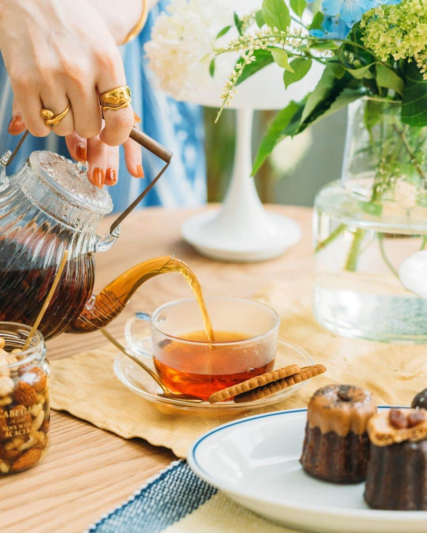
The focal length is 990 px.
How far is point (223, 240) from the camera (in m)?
1.083
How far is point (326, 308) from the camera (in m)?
0.894
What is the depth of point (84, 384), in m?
0.771
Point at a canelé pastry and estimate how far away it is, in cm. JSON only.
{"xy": [338, 434], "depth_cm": 60.4}
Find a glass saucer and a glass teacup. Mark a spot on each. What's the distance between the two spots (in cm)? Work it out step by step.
Glass saucer: at (152, 388), depth: about 75.2 cm
Glass teacup: at (203, 355), depth: about 71.6 cm
Difference in the image plane: about 4.9 cm
Depth difference = 75.2 - 71.6 = 3.6 cm
Straight-line distance = sqrt(difference in the image plane^2 + depth difference^2) = sqrt(4.9^2 + 3.6^2) = 6.1 cm
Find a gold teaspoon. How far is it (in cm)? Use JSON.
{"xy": [152, 374], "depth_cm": 76.0}
